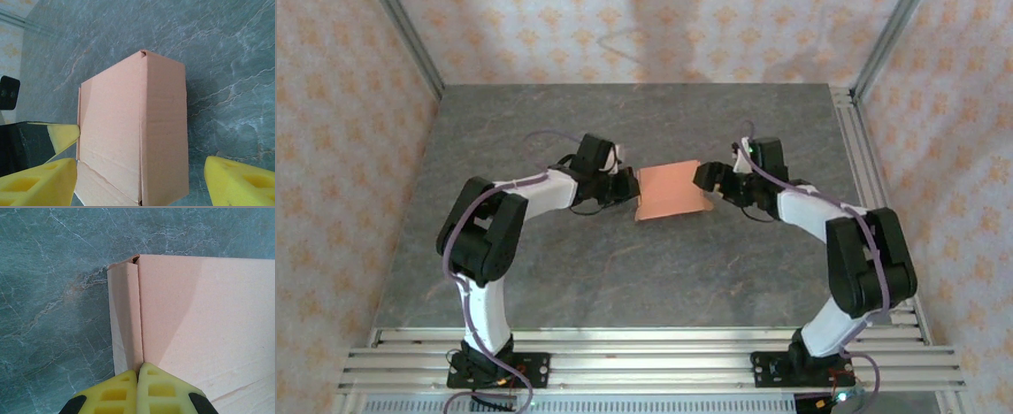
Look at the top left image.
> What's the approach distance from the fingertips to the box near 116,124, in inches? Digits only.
1.5
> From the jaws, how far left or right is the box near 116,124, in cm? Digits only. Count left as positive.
+1.8
